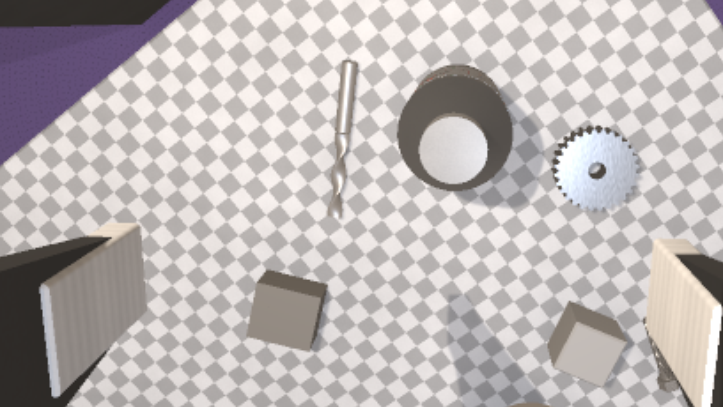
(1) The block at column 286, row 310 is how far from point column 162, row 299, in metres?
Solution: 0.095 m
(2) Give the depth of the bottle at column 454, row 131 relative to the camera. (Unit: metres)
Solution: 0.292 m
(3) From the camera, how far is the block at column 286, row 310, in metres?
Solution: 0.448 m
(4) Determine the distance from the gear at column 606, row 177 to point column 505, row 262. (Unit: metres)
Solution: 0.087 m
